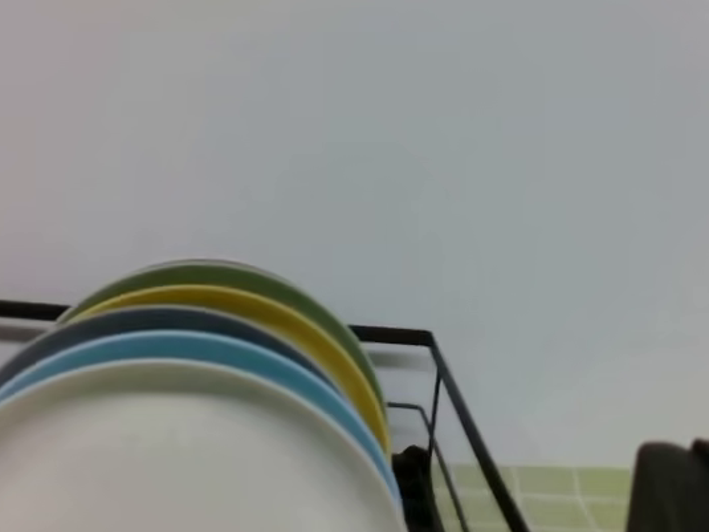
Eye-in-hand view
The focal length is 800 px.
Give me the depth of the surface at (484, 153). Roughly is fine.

around 563 mm

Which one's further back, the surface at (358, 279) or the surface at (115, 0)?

the surface at (358, 279)

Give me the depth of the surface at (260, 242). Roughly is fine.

around 568 mm

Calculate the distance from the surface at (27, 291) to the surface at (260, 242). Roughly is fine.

around 162 mm

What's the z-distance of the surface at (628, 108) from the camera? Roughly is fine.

around 560 mm

